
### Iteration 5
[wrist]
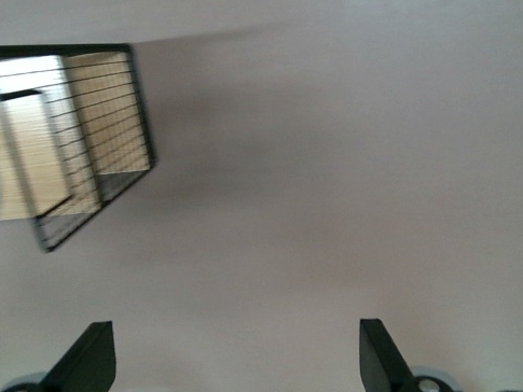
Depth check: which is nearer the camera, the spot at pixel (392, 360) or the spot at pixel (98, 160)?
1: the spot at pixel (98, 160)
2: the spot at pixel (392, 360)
2

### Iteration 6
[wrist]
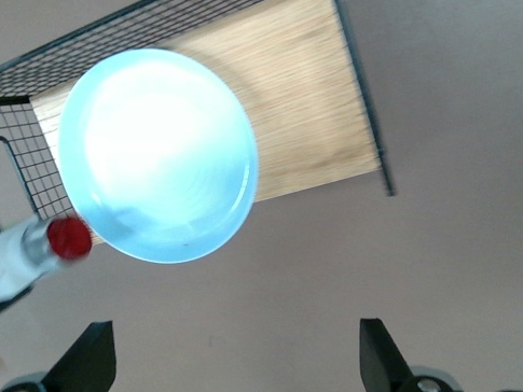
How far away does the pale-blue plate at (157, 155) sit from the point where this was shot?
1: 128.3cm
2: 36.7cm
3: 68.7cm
2
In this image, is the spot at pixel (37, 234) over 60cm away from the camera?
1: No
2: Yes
1
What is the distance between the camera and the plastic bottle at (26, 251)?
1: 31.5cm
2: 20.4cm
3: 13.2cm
1
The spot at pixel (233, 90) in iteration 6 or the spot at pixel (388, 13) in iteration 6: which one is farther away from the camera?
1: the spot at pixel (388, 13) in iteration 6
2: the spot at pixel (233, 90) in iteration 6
1
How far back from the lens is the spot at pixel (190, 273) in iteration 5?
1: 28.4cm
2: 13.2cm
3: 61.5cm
3
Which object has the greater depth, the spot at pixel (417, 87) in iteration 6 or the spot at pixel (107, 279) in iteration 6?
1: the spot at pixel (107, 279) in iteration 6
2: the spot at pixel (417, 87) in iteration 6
1
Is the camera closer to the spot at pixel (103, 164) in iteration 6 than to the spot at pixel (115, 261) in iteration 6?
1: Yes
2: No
1
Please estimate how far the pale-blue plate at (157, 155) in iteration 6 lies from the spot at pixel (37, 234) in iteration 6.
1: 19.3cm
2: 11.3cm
2
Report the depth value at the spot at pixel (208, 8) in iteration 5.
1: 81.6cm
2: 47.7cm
2
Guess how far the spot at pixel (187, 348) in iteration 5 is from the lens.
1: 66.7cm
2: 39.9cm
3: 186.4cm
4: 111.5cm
1
